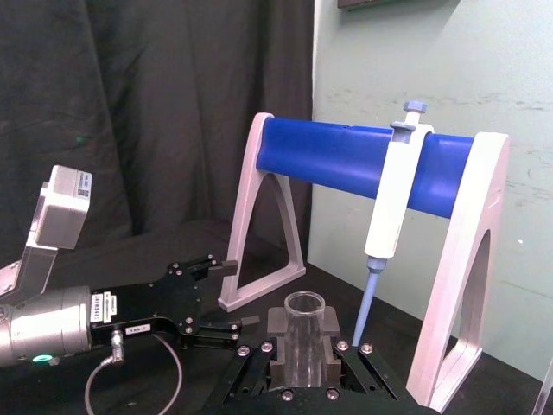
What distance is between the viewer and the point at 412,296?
843mm

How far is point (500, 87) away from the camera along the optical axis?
23.20 inches

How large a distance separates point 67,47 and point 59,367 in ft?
1.611

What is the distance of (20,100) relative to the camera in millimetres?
543

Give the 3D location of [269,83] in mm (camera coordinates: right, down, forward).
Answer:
(-16, -302, 823)

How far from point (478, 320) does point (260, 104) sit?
653mm

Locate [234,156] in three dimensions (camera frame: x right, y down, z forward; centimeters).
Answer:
(-10.1, -12.7, 83.2)

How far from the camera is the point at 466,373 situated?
38.0 centimetres

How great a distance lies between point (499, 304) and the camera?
68.9 centimetres

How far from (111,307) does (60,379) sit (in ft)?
0.559

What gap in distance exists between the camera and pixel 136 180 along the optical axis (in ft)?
2.409

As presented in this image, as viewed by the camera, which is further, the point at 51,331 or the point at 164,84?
the point at 164,84

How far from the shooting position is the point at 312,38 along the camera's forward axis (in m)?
0.834

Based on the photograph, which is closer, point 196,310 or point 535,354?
point 196,310

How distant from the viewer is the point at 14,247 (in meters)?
0.607

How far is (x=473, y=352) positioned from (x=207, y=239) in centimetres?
52.5

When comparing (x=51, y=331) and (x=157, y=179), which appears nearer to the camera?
(x=51, y=331)
